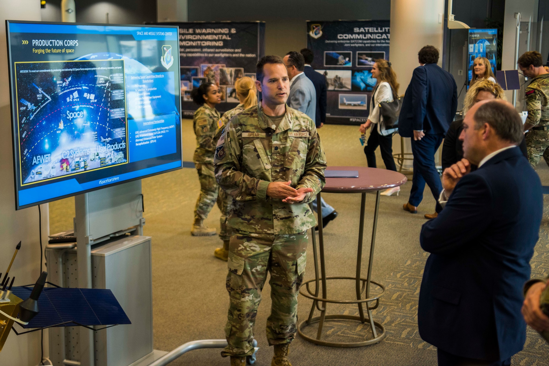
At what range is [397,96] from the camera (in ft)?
21.3

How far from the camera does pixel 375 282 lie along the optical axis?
335 centimetres

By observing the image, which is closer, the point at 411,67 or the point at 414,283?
the point at 414,283

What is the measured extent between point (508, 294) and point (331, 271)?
8.16ft

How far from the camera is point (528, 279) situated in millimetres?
1744

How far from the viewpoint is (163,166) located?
9.03 feet

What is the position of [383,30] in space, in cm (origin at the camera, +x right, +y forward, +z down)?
(256, 1254, -358)

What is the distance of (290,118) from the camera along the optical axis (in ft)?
8.38

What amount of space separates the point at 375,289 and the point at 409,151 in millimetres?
4888

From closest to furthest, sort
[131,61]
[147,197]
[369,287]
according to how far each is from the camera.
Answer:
1. [131,61]
2. [369,287]
3. [147,197]

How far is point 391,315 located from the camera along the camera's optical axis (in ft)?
11.3

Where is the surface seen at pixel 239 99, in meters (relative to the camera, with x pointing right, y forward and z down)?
(-0.26, 4.06, -0.64)

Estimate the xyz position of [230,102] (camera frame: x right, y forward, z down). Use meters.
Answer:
(-0.80, 9.61, -1.46)

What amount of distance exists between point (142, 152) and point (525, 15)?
1003cm

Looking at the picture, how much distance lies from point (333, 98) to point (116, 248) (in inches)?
445

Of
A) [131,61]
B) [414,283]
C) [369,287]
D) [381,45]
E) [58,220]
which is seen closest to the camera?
[131,61]

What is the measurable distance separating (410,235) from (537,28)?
742 cm

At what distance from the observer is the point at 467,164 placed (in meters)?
1.94

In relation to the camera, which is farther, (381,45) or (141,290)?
(381,45)

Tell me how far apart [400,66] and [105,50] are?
624 cm

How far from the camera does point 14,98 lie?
6.51ft

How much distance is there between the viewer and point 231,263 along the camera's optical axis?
253 cm

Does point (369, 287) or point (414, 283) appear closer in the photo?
point (369, 287)
